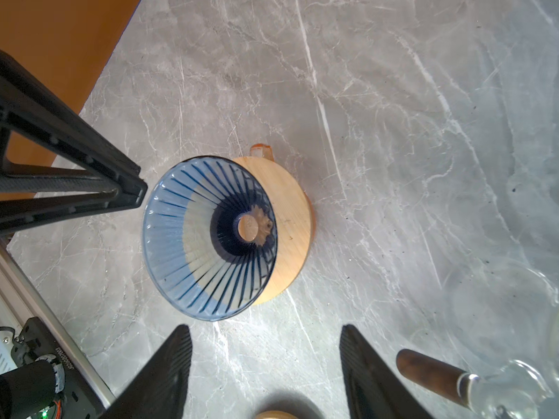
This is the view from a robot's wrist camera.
Q1. Would the brown handle near column 427, row 371 survive a crop that discards the right half of the image? Return JSON.
A1. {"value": "no"}

Q2. Someone sees this photo directly on a screen. Which half, left or right, should they look at to find the brown handle near column 427, row 371? Return JSON.
A2. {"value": "right"}

